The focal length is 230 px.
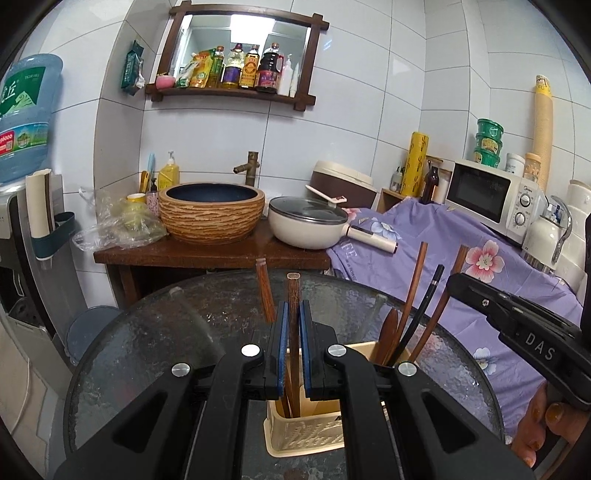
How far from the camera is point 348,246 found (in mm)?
775

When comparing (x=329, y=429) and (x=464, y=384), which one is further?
(x=464, y=384)

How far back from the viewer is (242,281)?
1.814 ft

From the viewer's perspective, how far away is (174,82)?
64.8 cm

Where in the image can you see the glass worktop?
(148,332)

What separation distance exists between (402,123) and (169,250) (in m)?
1.328

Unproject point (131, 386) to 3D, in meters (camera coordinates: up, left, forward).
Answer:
(-0.209, 0.248, 0.226)

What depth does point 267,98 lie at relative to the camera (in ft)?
2.676

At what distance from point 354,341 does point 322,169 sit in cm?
71.6

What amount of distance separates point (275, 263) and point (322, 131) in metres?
0.716

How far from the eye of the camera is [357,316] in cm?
48.5

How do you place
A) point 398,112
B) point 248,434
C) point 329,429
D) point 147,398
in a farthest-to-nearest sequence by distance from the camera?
point 398,112
point 248,434
point 329,429
point 147,398

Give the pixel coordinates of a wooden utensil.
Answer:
[293, 292]

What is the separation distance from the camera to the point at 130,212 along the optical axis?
0.602 meters

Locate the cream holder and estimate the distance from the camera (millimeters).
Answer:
(307, 436), 153 millimeters

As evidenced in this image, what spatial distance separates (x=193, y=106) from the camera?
2.586ft

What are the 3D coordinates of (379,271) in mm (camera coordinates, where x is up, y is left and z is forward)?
(-79, -281, 722)

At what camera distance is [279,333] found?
92 millimetres

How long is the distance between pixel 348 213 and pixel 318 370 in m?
0.836
